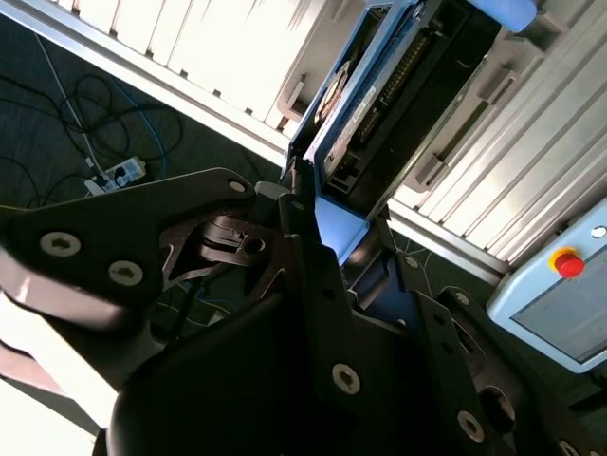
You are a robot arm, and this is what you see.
Query: I'm trying to figure out if the point at (593,374) or the point at (500,241) is closer to the camera. Which?
Result: It's the point at (500,241).
Query: I'm trying to figure out if the point at (369,266) or the point at (48,241) is closer to the camera. Which?
Result: It's the point at (48,241).
Query: I'm trying to figure out if the point at (115,166) or the point at (61,254) is closer to the camera. Which?
Result: It's the point at (61,254).
Query: The point at (77,140) — depth? Report lengths in cm.
Result: Its depth is about 125.8 cm.
Query: how far the point at (48,241) from the point at (115,166)
Report lengths in cm.
Result: roughly 137.3 cm
